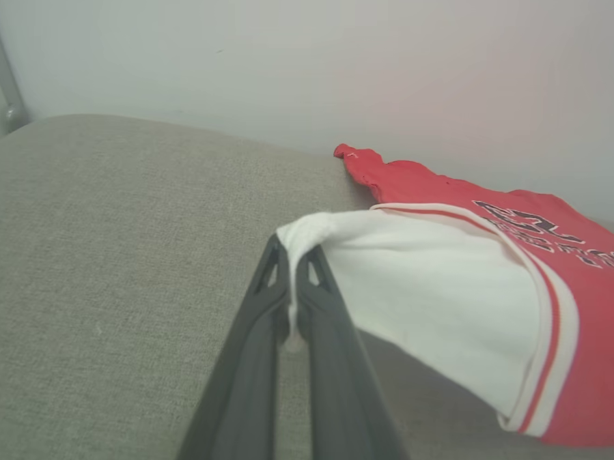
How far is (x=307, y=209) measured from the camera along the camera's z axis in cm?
31.2

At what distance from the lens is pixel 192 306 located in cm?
22.3

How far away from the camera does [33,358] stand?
184mm

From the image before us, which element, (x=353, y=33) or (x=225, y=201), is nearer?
(x=225, y=201)

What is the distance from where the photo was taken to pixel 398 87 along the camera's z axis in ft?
1.609

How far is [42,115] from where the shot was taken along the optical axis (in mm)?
573

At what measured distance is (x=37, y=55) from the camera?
0.499 metres

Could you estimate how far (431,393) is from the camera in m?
0.210

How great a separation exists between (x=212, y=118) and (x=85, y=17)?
0.718 ft

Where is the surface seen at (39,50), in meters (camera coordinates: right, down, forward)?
(-0.412, -0.276, 0.494)

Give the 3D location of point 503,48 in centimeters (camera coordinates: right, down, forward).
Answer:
(26.8, -24.9, 44.3)

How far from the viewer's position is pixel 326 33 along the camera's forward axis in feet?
1.475

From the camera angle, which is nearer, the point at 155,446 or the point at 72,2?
the point at 155,446

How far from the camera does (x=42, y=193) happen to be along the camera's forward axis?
27.4 cm

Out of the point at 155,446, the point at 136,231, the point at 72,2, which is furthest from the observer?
the point at 72,2

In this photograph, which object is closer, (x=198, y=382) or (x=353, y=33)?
(x=198, y=382)

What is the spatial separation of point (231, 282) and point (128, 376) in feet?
0.269

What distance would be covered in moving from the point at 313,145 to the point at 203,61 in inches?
8.30

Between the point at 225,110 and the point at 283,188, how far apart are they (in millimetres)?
280

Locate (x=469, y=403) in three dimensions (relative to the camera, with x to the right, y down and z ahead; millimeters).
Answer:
(101, 108, 209)

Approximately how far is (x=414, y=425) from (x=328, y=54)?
17.92 inches

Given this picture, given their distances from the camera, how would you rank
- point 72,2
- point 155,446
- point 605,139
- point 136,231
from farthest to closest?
point 605,139 > point 72,2 > point 136,231 > point 155,446
